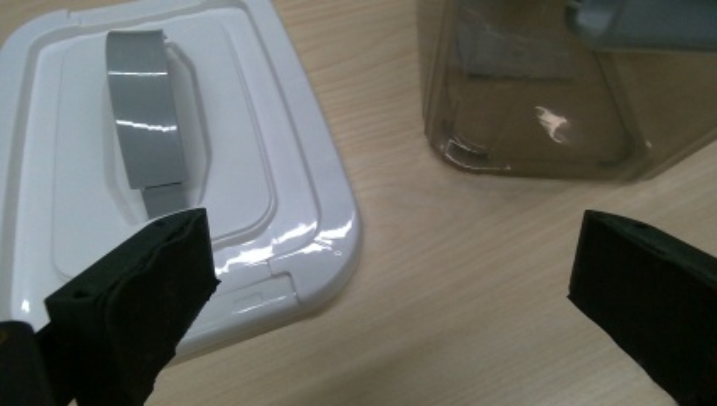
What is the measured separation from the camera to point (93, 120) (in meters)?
0.20

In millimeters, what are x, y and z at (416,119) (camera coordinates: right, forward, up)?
(34, 212, 48)

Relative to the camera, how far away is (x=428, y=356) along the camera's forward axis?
14.9 centimetres

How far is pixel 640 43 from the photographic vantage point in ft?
0.25

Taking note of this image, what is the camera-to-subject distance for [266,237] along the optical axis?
0.17 meters

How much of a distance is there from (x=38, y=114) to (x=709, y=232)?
14.11 inches

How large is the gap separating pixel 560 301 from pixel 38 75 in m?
0.31

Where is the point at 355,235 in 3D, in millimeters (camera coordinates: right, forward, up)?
(-1, 162, -14)

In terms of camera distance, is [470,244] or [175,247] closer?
[175,247]

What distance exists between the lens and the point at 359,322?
0.509 ft

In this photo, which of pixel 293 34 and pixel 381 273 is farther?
pixel 293 34

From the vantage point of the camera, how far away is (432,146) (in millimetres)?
202

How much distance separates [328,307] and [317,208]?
1.74 inches

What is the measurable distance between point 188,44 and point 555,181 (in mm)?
231

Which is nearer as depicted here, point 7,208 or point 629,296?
point 629,296

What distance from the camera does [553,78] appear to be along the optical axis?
0.737 ft

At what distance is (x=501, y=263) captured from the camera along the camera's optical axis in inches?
6.67

